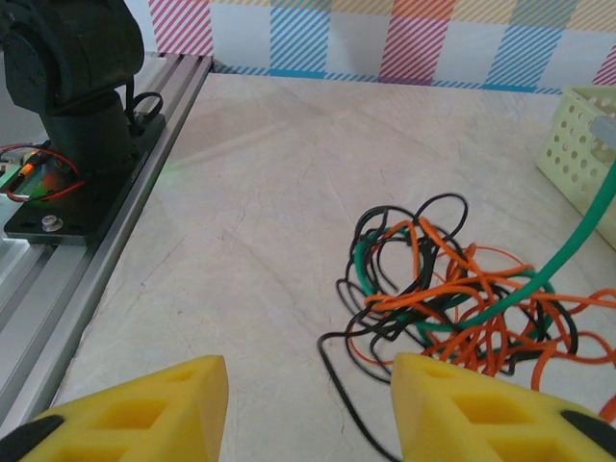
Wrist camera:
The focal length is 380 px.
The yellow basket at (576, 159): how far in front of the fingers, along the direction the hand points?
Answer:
Moving straight along its axis, the tool tip reaches the level of the yellow basket at (576, 159) after 27.0cm.
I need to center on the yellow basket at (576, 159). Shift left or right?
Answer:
From the hand's current position, the yellow basket at (576, 159) is to the right.
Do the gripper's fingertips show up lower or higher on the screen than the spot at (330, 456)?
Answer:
In the picture, the gripper's fingertips appear higher than the spot at (330, 456).
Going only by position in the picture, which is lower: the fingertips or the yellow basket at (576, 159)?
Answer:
The fingertips are lower in the picture.
